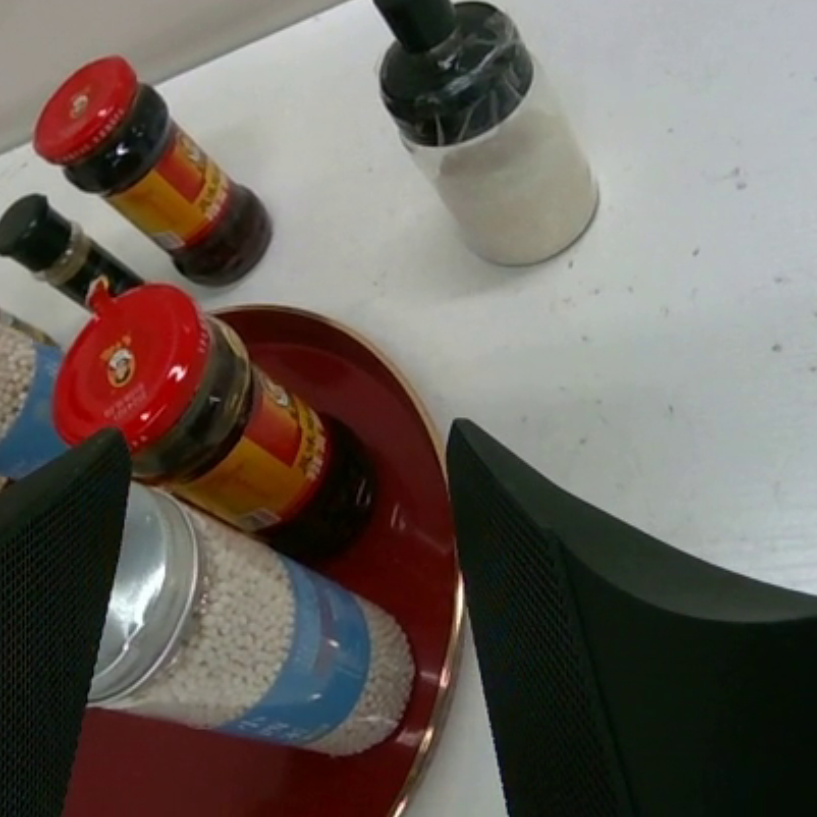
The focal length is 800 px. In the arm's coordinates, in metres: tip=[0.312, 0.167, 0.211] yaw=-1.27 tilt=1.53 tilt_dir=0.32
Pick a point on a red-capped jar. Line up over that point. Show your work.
Red-capped jar: at (102, 127)
Going straight down, the gripper lands at: (595, 670)
Offset right in the picture ≈ -0.142 m
Offset up in the picture ≈ 0.243 m
Picture right, in the arm's axes = (cos(yaw), sin(yaw)) = (cos(-1.27), sin(-1.27)) = (0.296, -0.955)
Picture up, in the arm's axes = (-sin(yaw), cos(yaw)) = (0.955, 0.296)
Move = offset right * picture right + offset up * picture up = -0.142 * (0.296, -0.955) + 0.243 * (0.955, 0.296) = (0.190, 0.208) m
New position = tip + move = (0.312, 0.167) + (0.190, 0.208) = (0.502, 0.375) m
Distance to move = sqrt(0.190^2 + 0.208^2) = 0.282 m
Lined up before moving (within 0.02 m)? 0.282 >= 0.02, so no
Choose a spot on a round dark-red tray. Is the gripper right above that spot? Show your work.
Round dark-red tray: at (139, 769)
Going straight down, the gripper lands at: (595, 670)
Offset right in the picture ≈ -0.204 m
Offset up in the picture ≈ -0.012 m
Picture right, in the arm's axes = (cos(yaw), sin(yaw)) = (cos(-1.27), sin(-1.27)) = (0.296, -0.955)
Picture up, in the arm's axes = (-sin(yaw), cos(yaw)) = (0.955, 0.296)
Move = offset right * picture right + offset up * picture up = -0.204 * (0.296, -0.955) + (-0.012) * (0.955, 0.296) = (-0.072, 0.191) m
New position = tip + move = (0.312, 0.167) + (-0.072, 0.191) = (0.240, 0.358) m
Distance to move = sqrt((-0.072)^2 + 0.191^2) = 0.204 m
Lined up (within 0.02 m)? 0.204 >= 0.02, so no
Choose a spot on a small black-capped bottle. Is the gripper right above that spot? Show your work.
Small black-capped bottle: at (35, 237)
Going straight down, the gripper lands at: (595, 670)
Offset right in the picture ≈ -0.222 m
Offset up in the picture ≈ 0.236 m
Picture right, in the arm's axes = (cos(yaw), sin(yaw)) = (cos(-1.27), sin(-1.27)) = (0.296, -0.955)
Picture up, in the arm's axes = (-sin(yaw), cos(yaw)) = (0.955, 0.296)
Move = offset right * picture right + offset up * picture up = -0.222 * (0.296, -0.955) + 0.236 * (0.955, 0.296) = (0.160, 0.282) m
New position = tip + move = (0.312, 0.167) + (0.160, 0.282) = (0.472, 0.449) m
Distance to move = sqrt(0.160^2 + 0.282^2) = 0.324 m
Lined up (within 0.02 m)? 0.324 >= 0.02, so no
